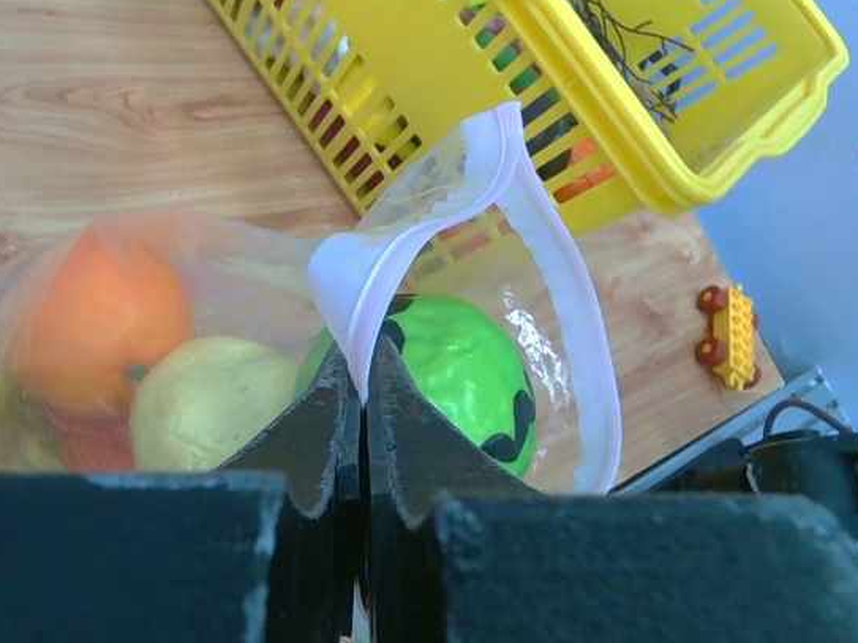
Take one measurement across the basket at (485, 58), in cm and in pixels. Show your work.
Physical size ~ 42.8 cm
Edge pixels: (250, 58), (846, 58)
Apparent size = 846 - 250 = 596 px
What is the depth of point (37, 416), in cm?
26.6
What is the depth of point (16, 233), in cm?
39.0
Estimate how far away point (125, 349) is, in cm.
25.9
